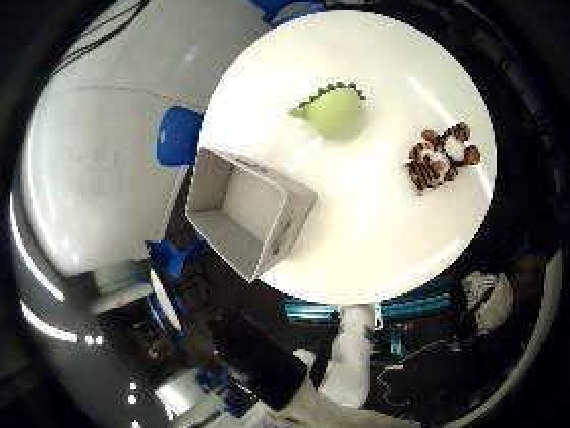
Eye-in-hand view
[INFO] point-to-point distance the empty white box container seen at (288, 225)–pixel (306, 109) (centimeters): 25.4
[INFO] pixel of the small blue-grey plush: Small blue-grey plush not visible.
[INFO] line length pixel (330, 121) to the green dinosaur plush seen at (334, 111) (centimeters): 2.3
